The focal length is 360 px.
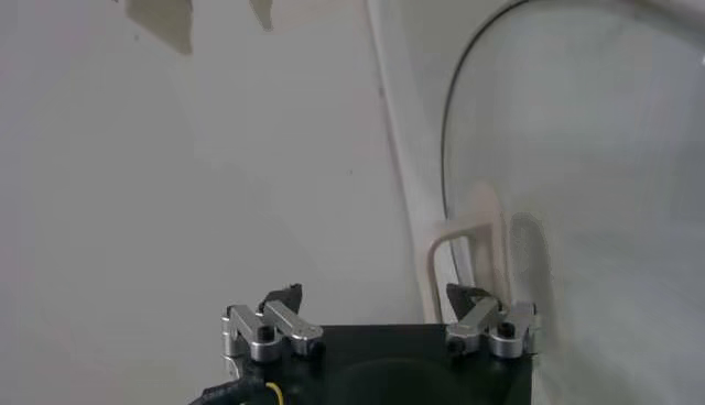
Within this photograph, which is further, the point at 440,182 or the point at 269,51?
the point at 269,51

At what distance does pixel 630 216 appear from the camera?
140mm

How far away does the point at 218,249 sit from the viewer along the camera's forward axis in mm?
512

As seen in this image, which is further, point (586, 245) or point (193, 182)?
point (193, 182)

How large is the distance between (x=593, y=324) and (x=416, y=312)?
40.1cm

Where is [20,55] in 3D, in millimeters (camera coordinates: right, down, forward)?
(-434, -194, 465)

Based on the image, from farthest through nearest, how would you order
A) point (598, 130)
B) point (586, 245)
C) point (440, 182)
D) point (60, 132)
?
1. point (60, 132)
2. point (440, 182)
3. point (586, 245)
4. point (598, 130)

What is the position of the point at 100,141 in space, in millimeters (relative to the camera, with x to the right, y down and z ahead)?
(-344, -87, 483)

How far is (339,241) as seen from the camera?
1.756ft

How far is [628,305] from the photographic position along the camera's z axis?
0.152 meters

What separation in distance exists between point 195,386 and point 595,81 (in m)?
0.587

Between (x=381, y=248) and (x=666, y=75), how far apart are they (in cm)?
44.8

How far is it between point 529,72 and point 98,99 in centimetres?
53.1

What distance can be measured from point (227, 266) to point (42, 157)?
0.281 metres

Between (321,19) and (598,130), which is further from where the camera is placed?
(321,19)

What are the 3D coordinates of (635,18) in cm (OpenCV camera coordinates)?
(9.4, -6.3, 12.1)

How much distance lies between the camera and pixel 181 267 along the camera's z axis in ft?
1.663

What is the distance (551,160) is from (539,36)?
5.9cm

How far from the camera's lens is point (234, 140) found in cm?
50.5

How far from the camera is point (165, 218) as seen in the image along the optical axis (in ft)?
1.641

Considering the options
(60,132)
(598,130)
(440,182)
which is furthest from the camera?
(60,132)

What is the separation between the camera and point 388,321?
0.557 metres

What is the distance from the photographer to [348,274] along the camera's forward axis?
21.27 inches
